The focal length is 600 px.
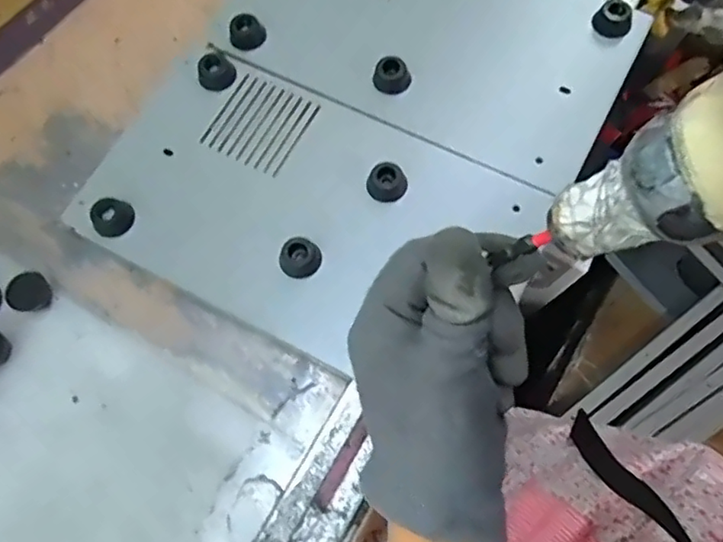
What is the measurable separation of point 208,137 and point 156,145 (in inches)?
1.33

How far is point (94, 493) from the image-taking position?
1.082 ft

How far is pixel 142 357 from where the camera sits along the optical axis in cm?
35.8

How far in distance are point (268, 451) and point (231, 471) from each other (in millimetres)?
23

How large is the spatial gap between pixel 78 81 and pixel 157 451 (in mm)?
263

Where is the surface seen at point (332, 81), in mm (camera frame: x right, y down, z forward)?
(-19, -126, 398)

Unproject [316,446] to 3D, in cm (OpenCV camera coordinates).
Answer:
(-2.6, 9.9, 33.7)

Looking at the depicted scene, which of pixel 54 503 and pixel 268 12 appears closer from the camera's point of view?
pixel 54 503

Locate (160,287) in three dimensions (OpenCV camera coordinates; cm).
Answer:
(-12.4, 1.0, 37.1)

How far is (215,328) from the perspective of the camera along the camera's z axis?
362mm

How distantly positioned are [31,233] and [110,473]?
6.43 inches

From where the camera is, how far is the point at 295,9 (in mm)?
418

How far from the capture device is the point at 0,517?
0.330 m

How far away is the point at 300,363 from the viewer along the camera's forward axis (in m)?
0.352

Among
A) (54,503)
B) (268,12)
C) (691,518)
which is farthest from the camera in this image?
(268,12)

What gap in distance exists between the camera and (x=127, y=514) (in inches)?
12.86

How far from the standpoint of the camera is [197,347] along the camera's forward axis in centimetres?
35.9

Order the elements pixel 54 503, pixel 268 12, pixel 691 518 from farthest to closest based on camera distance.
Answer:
pixel 268 12
pixel 691 518
pixel 54 503

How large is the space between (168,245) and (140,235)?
0.020 meters

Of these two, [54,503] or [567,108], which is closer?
[54,503]

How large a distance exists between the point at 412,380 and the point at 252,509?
156 millimetres

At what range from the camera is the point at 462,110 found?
391 mm

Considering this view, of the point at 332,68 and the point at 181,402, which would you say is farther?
the point at 332,68
